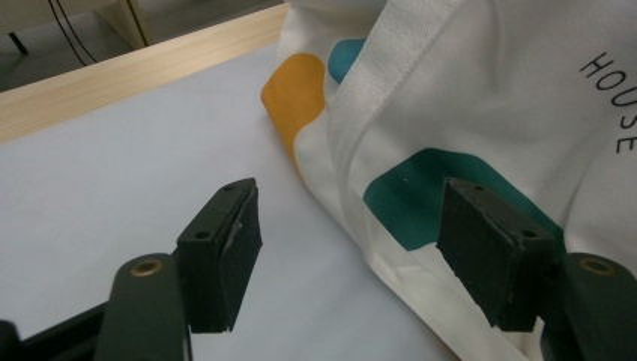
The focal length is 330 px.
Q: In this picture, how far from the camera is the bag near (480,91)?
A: 14.6 centimeters
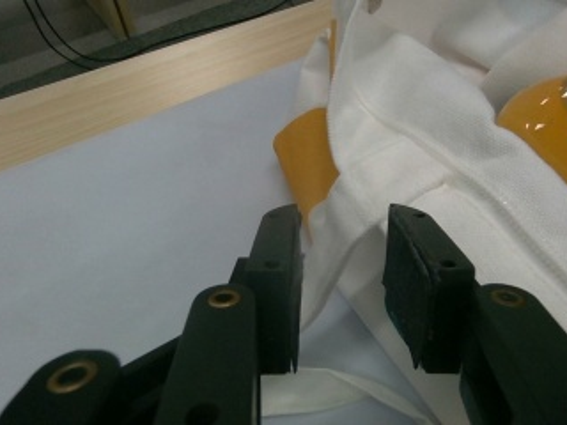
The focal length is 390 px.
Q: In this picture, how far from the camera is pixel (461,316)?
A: 7.0 centimeters
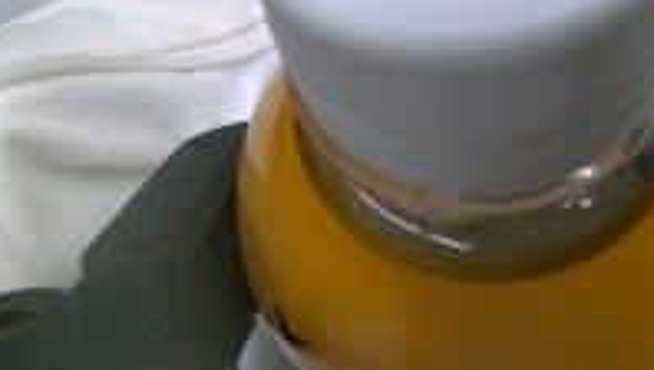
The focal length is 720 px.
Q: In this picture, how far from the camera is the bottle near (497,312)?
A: 6.3 centimeters
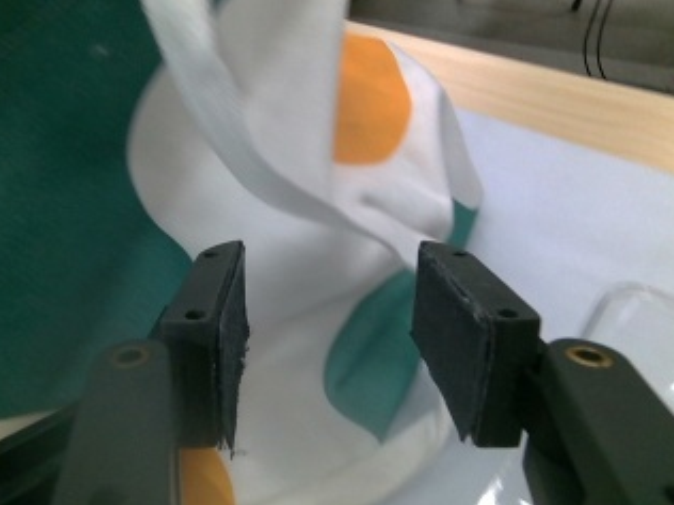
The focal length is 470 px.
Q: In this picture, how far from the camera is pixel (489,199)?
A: 28.9 centimeters
